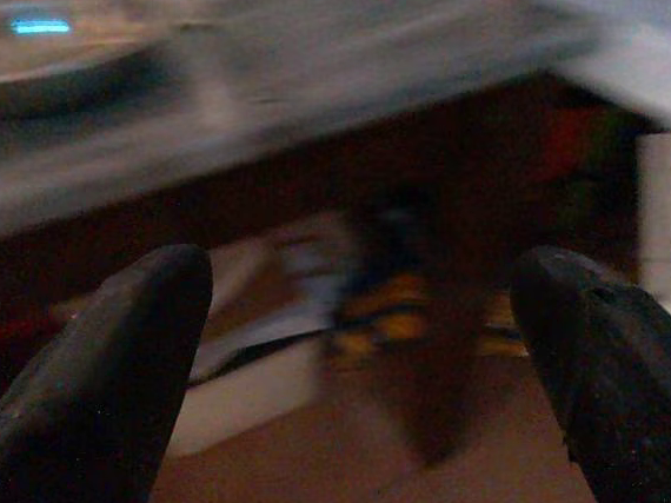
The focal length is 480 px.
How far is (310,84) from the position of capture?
0.940 feet

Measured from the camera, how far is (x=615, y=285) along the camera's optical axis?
7.6cm

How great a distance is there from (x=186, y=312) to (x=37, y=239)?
7.70 inches

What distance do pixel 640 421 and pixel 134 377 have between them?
69 millimetres

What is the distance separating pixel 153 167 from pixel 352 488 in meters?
0.713

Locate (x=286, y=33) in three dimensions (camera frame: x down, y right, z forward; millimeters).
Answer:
(-160, -36, 347)

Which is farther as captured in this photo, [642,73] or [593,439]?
[642,73]

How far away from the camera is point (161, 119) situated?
0.271 m

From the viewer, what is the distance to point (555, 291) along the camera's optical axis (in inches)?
3.32

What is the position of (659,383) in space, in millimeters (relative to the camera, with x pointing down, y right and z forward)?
(17, 41, 61)

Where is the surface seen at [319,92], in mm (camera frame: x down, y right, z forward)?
(-93, -9, 279)

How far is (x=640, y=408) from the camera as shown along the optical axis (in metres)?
0.063

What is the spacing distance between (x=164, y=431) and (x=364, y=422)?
83.4 centimetres

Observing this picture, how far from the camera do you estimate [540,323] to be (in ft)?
0.296

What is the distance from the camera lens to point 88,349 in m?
0.063

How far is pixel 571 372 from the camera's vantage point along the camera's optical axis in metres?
0.078

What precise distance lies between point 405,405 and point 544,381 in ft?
2.500

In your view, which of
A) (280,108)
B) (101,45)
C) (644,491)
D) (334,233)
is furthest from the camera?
(334,233)

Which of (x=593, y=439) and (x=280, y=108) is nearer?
(x=593, y=439)

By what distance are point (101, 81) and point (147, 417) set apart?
0.264 m

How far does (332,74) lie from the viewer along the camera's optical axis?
29.3 centimetres

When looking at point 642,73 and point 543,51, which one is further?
point 543,51

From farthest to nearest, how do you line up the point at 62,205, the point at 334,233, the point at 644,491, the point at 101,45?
the point at 334,233, the point at 101,45, the point at 62,205, the point at 644,491
